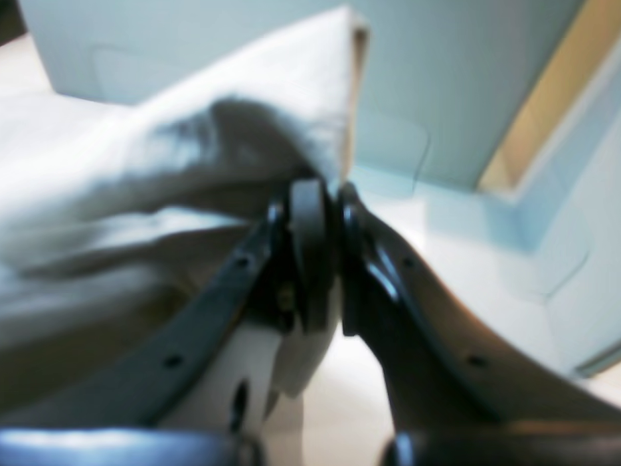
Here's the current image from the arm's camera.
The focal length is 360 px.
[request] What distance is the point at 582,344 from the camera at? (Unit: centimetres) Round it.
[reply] 39
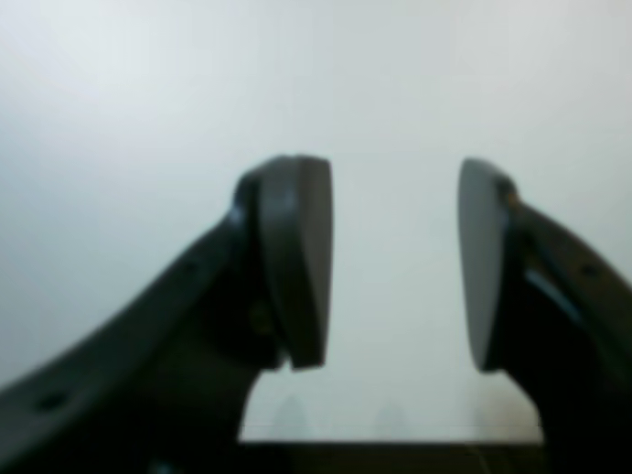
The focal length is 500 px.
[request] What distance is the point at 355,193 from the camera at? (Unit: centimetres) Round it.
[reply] 21
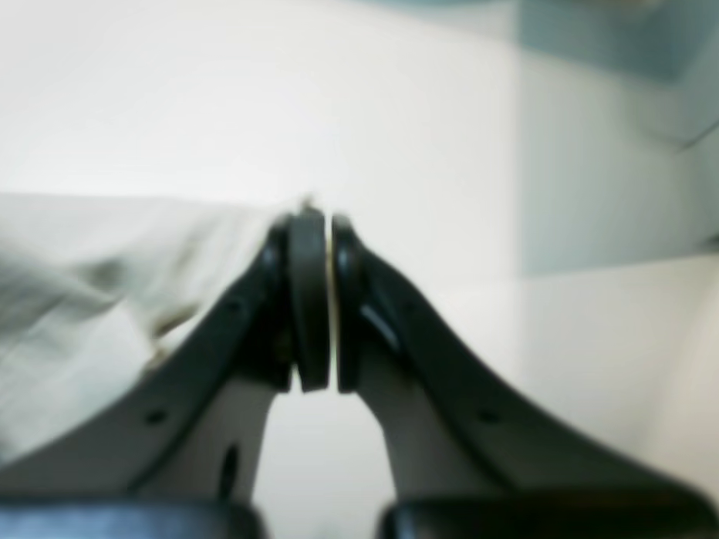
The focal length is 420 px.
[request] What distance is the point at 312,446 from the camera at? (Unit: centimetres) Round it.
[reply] 23
